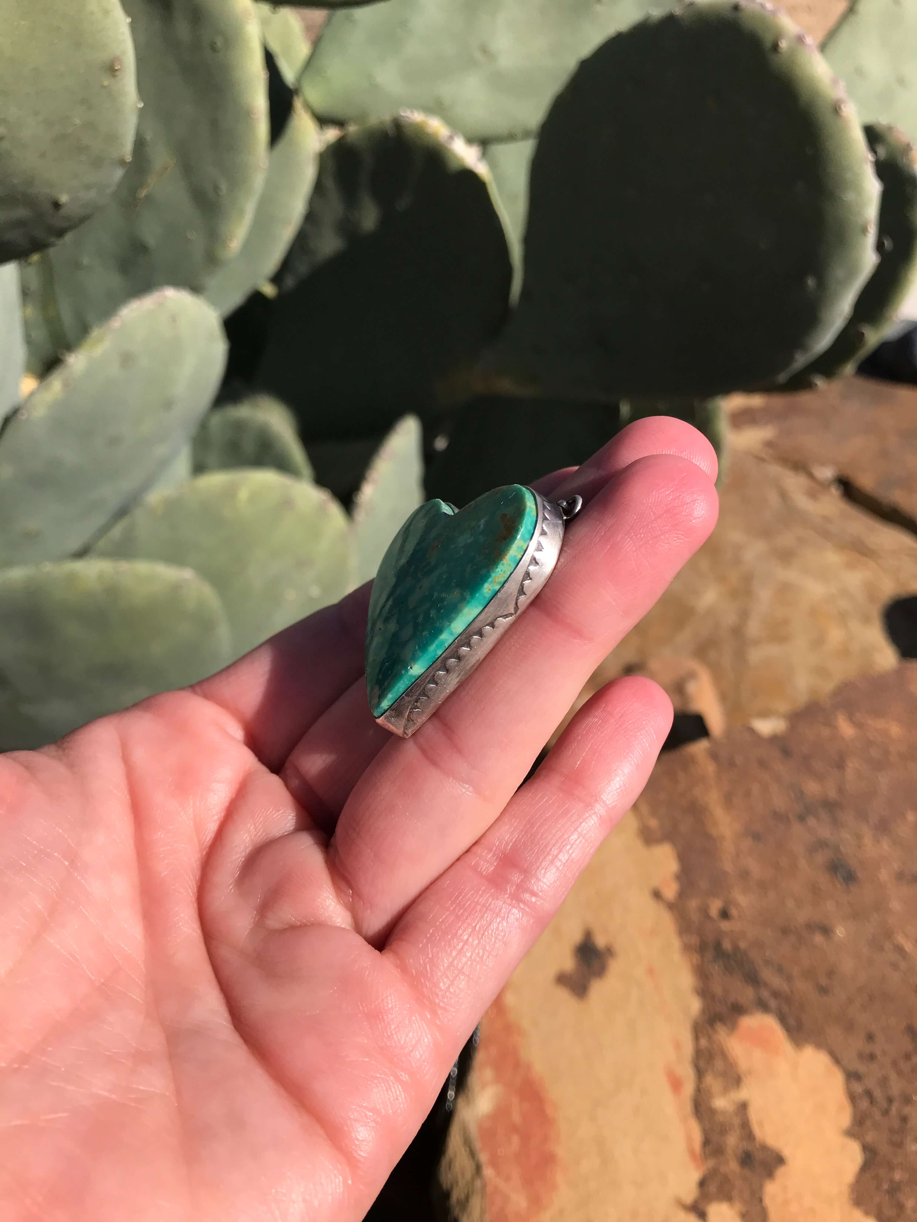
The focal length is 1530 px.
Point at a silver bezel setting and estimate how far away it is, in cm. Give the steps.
Pixel: (483, 626)
Edge pixels: (398, 733), (579, 506)
Size in pixels = sqrt((579 - 398)^2 + (733 - 506)^2) = 290 px
Actual size ≈ 3.5 cm
Depth = focal length * actual size / size in pixels = 1530 * 3.5 / 290 = 18.5 cm
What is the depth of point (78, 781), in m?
0.197
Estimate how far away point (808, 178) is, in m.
0.238
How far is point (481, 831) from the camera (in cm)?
19.1
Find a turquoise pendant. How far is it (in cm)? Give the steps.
Pixel: (454, 596)
Edge pixels: (373, 714), (529, 489)
Size in pixels = sqrt((529 - 373)^2 + (714 - 489)^2) = 274 px
Actual size ≈ 3.4 cm
Depth = focal length * actual size / size in pixels = 1530 * 3.4 / 274 = 19.0 cm
